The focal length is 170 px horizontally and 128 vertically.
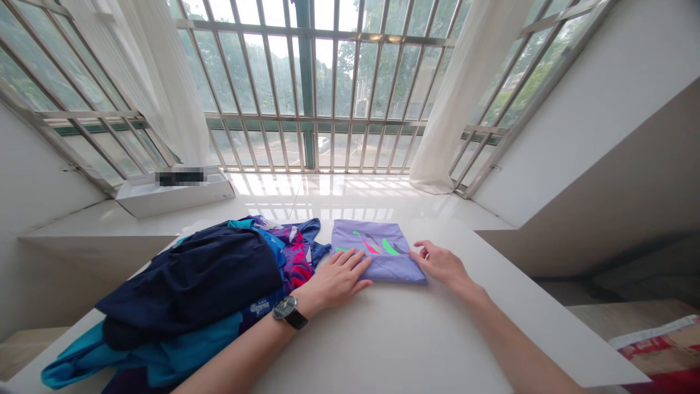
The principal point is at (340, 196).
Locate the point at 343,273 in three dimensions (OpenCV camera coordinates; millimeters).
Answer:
(6, 204, 340)

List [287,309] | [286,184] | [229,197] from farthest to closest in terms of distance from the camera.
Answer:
1. [286,184]
2. [229,197]
3. [287,309]

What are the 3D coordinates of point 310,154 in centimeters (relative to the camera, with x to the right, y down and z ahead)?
(-20.2, -37.4, 114.5)

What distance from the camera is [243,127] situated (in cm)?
95.1

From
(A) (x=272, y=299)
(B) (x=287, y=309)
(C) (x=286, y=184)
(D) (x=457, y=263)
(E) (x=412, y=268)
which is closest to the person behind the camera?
(B) (x=287, y=309)

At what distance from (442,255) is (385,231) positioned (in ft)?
0.591

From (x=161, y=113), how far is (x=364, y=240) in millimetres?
1187

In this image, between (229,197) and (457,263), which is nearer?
(457,263)

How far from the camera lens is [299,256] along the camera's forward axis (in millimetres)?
387

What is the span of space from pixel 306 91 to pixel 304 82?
49mm

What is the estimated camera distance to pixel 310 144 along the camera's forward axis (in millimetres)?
1095

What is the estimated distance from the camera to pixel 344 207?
1435 millimetres

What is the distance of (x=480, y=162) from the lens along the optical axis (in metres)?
0.841

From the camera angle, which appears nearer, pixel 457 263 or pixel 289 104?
pixel 457 263

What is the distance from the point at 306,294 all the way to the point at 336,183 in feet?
3.323

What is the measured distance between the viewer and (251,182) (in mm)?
1232

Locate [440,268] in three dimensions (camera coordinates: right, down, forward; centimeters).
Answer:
(20.3, 19.4, 34.5)

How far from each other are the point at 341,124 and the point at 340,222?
0.811 m

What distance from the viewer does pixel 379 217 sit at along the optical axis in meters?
1.521

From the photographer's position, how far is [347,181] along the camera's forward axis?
1206 millimetres

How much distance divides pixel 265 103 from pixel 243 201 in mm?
1006

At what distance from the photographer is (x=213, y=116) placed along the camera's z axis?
2.992 ft

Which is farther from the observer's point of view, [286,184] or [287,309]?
[286,184]
